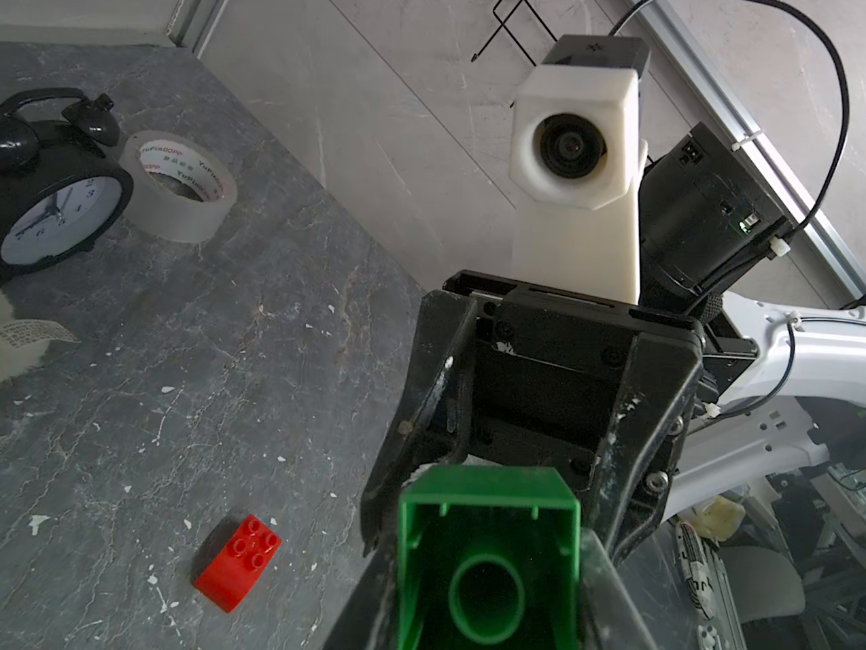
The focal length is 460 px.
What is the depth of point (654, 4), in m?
0.56
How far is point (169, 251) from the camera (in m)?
0.45
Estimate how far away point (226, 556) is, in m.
0.32
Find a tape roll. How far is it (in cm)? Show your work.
Location: (187, 217)
Edge pixels: (154, 235), (192, 142)
Apparent size = sqrt((192 - 154)^2 + (235 - 142)^2) = 100 px
True size: about 10.5 cm
Depth = focal length * true size / apparent size = 460 * 10.5 / 100 = 48.3 cm
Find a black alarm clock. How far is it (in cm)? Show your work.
Location: (28, 195)
Edge pixels: (4, 100), (47, 266)
Apparent size = sqrt((47 - 4)^2 + (266 - 100)^2) = 171 px
True size: about 11.8 cm
Depth = focal length * true size / apparent size = 460 * 11.8 / 171 = 31.7 cm
